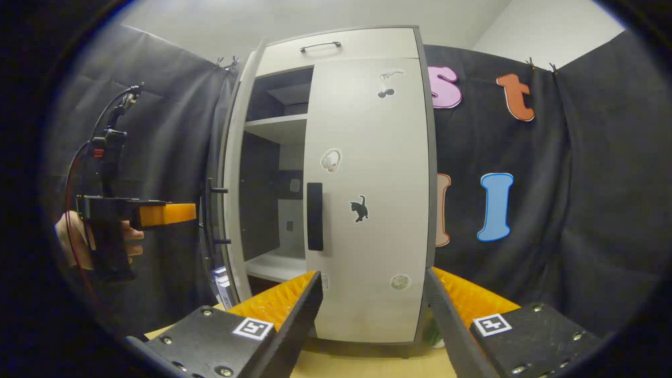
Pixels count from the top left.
Estimate, in the real 3D scene, the distance from point column 456, row 130 to point column 476, row 193. 29.0 centimetres.
Would point column 360, row 171 be more than 21 centimetres from the camera in this shot? Reply YES or NO. YES.
What depth does the camera see point column 456, row 130 at? 69.5 centimetres.
Work out how far point column 476, row 193 is from the camera's viewpoint. 69.1 centimetres.
From this vantage point, how far off is point column 291, row 53? 49.5 centimetres.
Distance of point column 217, row 89 from camera < 40 centimetres? Reply YES or NO. NO.
How much distance separates the camera from point column 487, row 94? 64.4 centimetres.
distance from point column 528, row 255 to point column 217, row 89? 176.8 centimetres.
